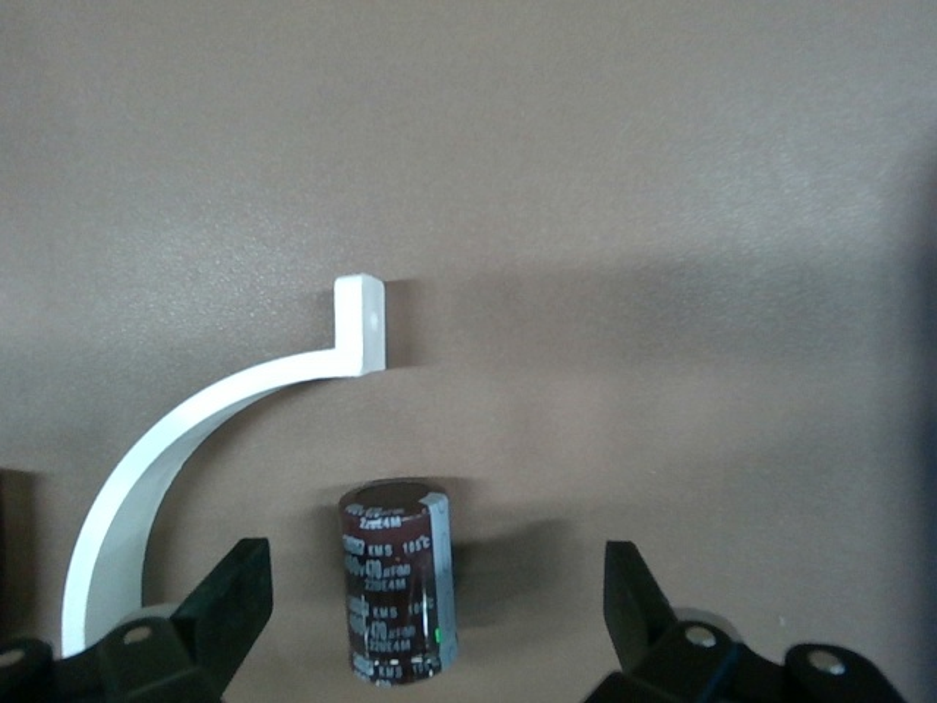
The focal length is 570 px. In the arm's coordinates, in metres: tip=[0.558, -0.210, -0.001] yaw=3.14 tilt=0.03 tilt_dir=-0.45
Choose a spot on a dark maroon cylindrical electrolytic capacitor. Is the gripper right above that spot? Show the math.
Dark maroon cylindrical electrolytic capacitor: pixel (398, 579)
Where the gripper would land: (437, 572)
Offset right in the picture ≈ -0.007 m
Offset up in the picture ≈ 0.009 m
Picture right, in the arm's axes = (cos(yaw), sin(yaw)) = (cos(3.14), sin(3.14)) = (-1.000, 0.002)
Picture up, in the arm's axes = (-sin(yaw), cos(yaw)) = (-0.002, -1.000)
Move = offset right × picture right + offset up × picture up = -0.007 × (-1.000, 0.002) + 0.009 × (-0.002, -1.000) = (0.007, -0.009) m
Target = tip + move = (0.558, -0.210) + (0.007, -0.009) = (0.565, -0.219) m
Distance to move = √(0.007² + (-0.009)²) = 0.011 m
Lined up (within 0.02 m)? 0.011 < 0.02, so yes
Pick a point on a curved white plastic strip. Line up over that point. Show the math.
Curved white plastic strip: pixel (191, 429)
Where the gripper would land: (437, 572)
Offset right in the picture ≈ -0.059 m
Offset up in the picture ≈ 0.047 m
Picture right, in the arm's axes = (cos(yaw), sin(yaw)) = (cos(3.14), sin(3.14)) = (-1.000, 0.002)
Picture up, in the arm's axes = (-sin(yaw), cos(yaw)) = (-0.002, -1.000)
Move = offset right × picture right + offset up × picture up = -0.059 × (-1.000, 0.002) + 0.047 × (-0.002, -1.000) = (0.059, -0.047) m
Target = tip + move = (0.558, -0.210) + (0.059, -0.047) = (0.617, -0.257) m
Distance to move = √(0.059² + (-0.047)²) = 0.075 m
Lined up to begin with (within 0.02 m)? 0.075 ≥ 0.02, so no
